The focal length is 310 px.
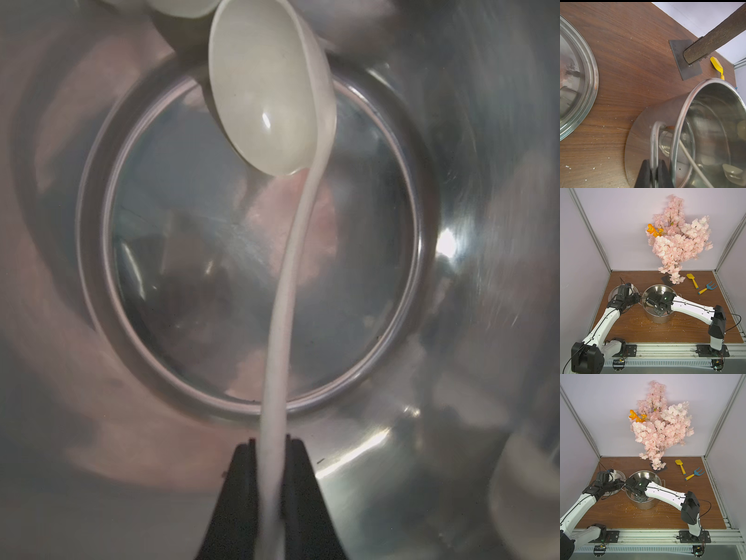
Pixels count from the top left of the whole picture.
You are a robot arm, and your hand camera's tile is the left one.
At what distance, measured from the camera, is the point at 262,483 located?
3.05 inches

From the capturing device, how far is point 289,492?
72 millimetres

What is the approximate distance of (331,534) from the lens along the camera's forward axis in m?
0.062

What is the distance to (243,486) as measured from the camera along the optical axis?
72 mm

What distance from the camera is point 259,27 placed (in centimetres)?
12.2

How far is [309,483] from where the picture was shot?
0.244ft

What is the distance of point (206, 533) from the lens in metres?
0.061
